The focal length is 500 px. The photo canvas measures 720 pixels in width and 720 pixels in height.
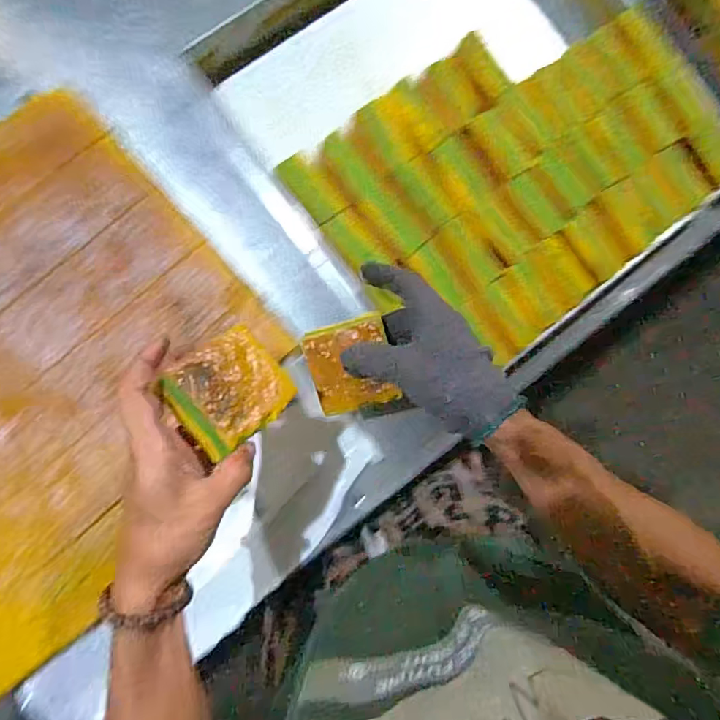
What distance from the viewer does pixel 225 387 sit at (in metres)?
0.348

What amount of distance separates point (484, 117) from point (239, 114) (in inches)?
10.39

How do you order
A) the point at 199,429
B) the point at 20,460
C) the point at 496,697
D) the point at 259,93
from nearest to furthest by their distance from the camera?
the point at 496,697, the point at 199,429, the point at 20,460, the point at 259,93

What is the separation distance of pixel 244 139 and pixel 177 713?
1.708 ft

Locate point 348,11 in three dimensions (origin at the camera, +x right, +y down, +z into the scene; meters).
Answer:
(-0.014, -0.401, 0.565)

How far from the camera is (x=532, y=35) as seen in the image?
22.81 inches

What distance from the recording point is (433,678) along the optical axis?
12.62 inches

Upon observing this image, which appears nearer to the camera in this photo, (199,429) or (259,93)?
(199,429)

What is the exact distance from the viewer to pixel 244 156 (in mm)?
545

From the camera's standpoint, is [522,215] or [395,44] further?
[395,44]

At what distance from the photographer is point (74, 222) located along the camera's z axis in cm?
49.2

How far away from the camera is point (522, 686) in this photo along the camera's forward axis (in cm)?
28.0

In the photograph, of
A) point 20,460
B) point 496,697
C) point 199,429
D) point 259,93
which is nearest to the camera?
point 496,697

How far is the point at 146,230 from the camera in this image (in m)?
0.508

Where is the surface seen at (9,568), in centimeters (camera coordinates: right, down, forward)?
(-32.8, 19.4, 47.1)

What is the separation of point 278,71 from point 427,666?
58.1 centimetres

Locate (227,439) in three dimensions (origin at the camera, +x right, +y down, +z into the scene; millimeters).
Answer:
(-90, 53, 339)

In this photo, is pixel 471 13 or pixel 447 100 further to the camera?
pixel 471 13

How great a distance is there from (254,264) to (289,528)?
0.931 ft

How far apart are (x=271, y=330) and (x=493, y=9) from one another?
1.506ft

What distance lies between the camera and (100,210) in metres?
0.503

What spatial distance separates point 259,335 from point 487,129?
313 mm

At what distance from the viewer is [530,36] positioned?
0.580 m
